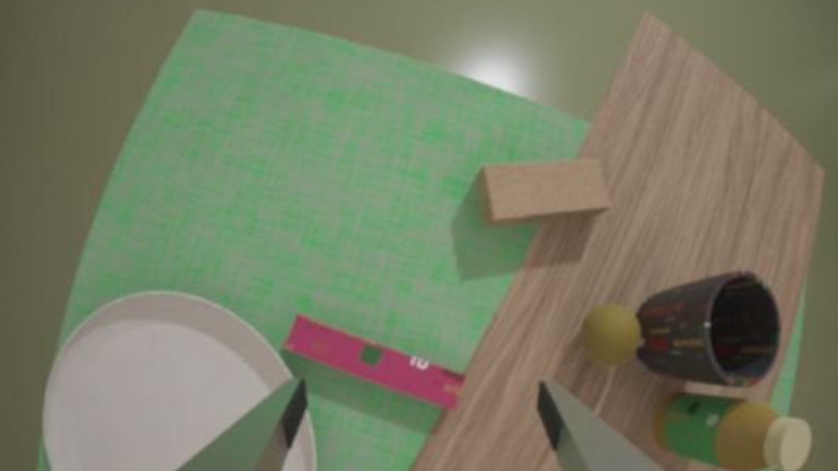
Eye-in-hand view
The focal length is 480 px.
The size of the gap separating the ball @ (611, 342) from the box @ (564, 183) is 6.1 cm.
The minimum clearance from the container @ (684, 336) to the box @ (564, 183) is 6.8 cm.
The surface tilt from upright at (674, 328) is 2°.
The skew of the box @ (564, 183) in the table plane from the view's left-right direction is 9°.
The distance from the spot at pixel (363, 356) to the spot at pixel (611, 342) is 14.8 cm.
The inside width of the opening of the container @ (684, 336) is 6.2 cm.
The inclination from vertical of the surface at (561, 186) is 90°.
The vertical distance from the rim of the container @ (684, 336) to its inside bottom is 7.8 cm.
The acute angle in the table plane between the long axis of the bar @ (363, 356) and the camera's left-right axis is 20°.
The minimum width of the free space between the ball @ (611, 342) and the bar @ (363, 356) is 7.7 cm.
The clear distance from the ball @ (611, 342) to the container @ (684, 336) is 0.8 cm.
